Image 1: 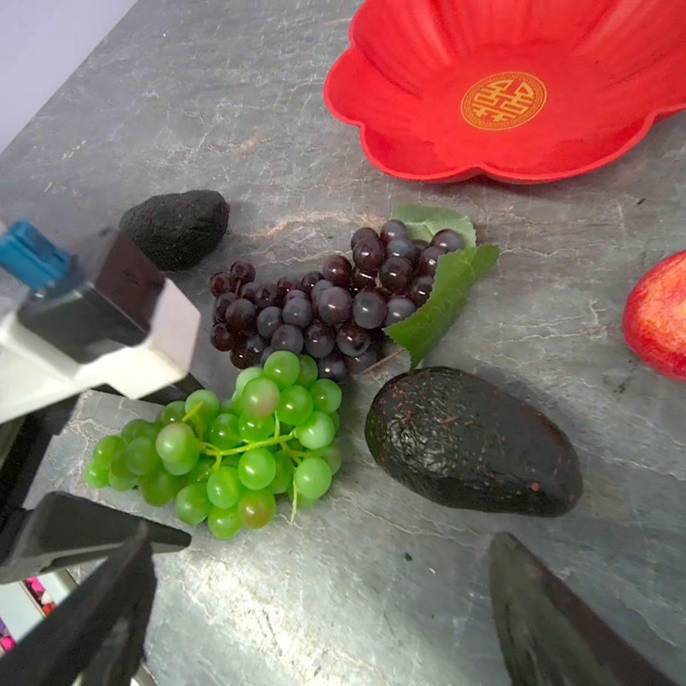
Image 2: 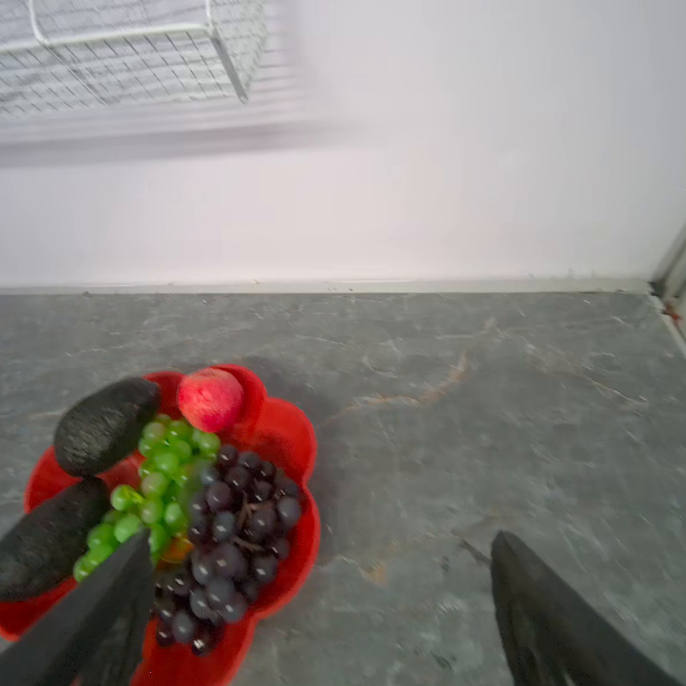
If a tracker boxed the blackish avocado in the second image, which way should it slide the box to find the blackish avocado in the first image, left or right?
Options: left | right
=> right
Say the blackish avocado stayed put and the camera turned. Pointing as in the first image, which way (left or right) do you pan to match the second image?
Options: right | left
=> right
